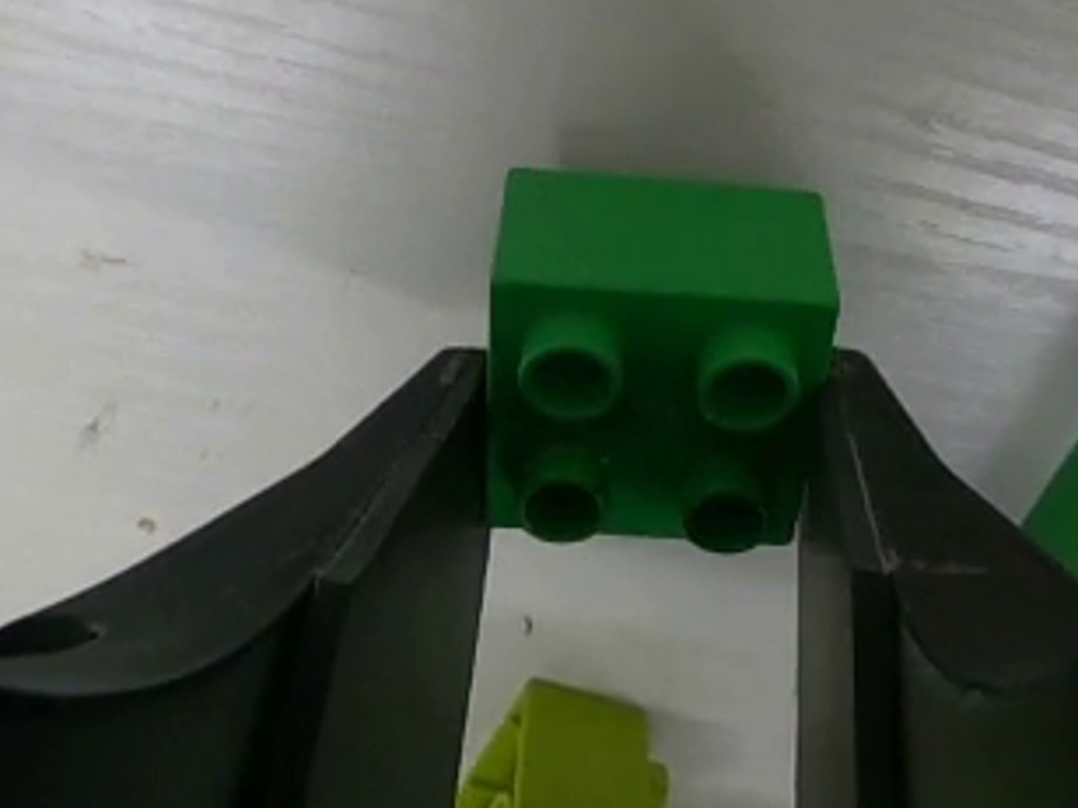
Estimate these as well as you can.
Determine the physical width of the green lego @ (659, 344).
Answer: around 3.2 cm
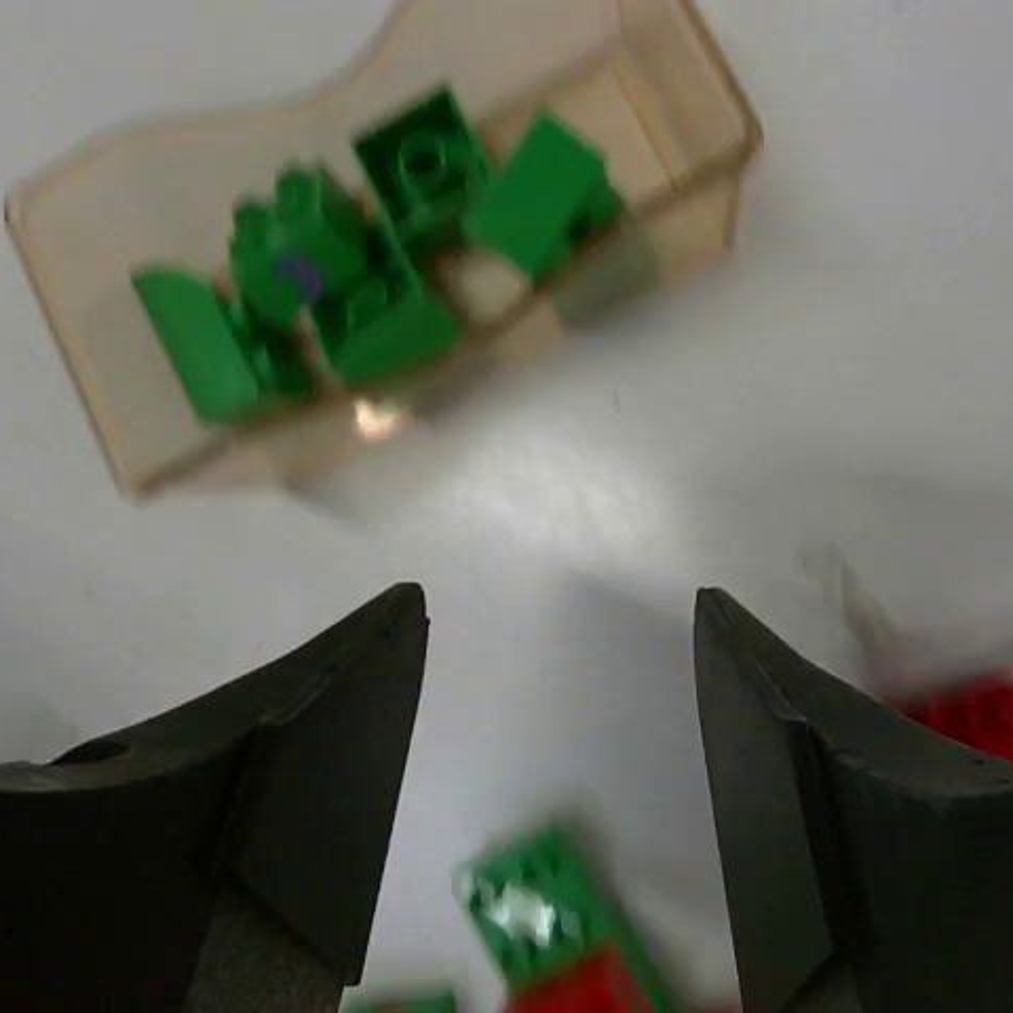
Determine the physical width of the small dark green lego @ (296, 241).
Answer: around 3.6 cm
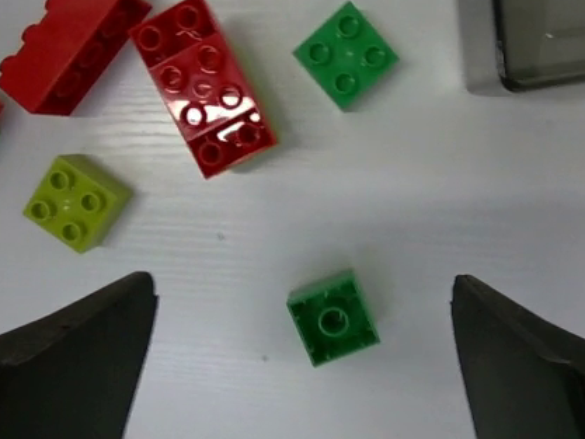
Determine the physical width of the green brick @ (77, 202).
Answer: around 3.5 cm
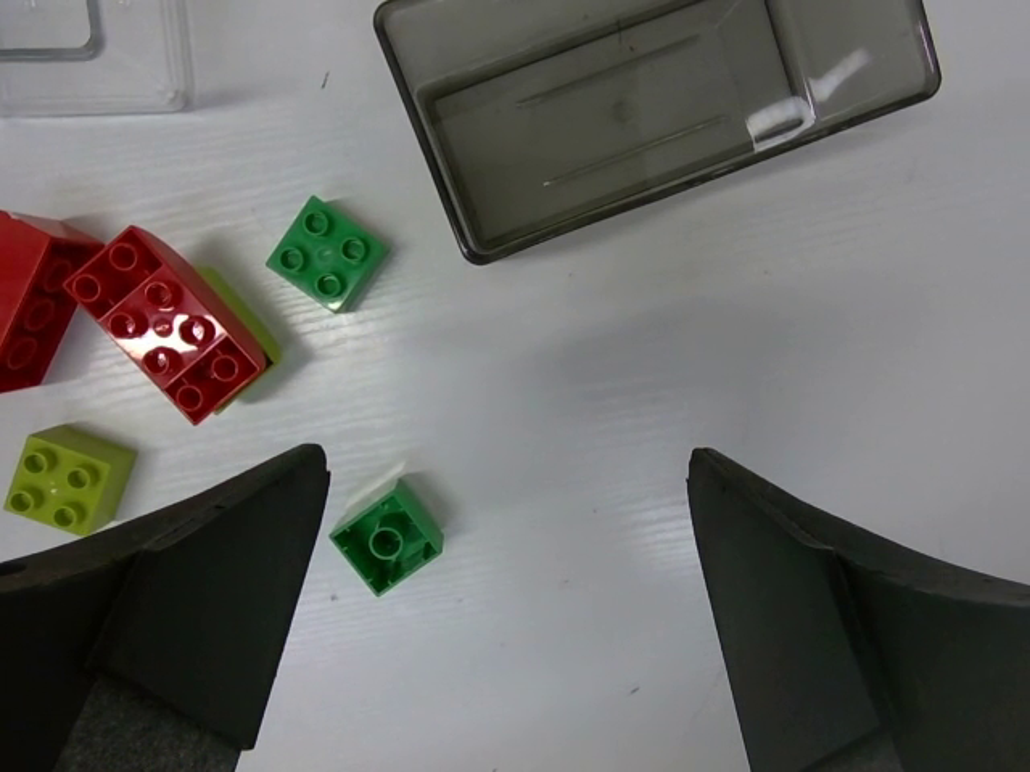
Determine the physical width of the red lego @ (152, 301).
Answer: around 3.5 cm
